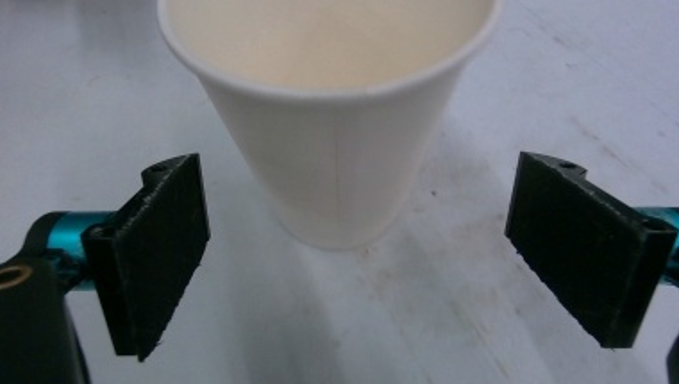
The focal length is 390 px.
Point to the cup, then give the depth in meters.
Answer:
[333, 116], 0.068 meters

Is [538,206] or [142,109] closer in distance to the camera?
[538,206]

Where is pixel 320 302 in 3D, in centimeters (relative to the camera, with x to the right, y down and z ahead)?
(-0.7, 3.9, 13.5)

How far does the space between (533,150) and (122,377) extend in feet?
0.586

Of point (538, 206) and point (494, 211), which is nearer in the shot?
point (538, 206)

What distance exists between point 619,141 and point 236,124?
16.8 cm

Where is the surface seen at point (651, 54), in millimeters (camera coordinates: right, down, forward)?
(157, -69, 200)

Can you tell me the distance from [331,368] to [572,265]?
7.7 cm

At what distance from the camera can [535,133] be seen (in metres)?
0.174

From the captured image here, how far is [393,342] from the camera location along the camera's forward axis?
0.420 feet

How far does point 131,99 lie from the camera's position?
191 mm

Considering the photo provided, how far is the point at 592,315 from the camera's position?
81 mm

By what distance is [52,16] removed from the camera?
0.230 meters

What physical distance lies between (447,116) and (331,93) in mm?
129

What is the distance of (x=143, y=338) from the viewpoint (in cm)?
7.3

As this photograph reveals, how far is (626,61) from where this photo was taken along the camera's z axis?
0.198m

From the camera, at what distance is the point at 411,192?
159mm
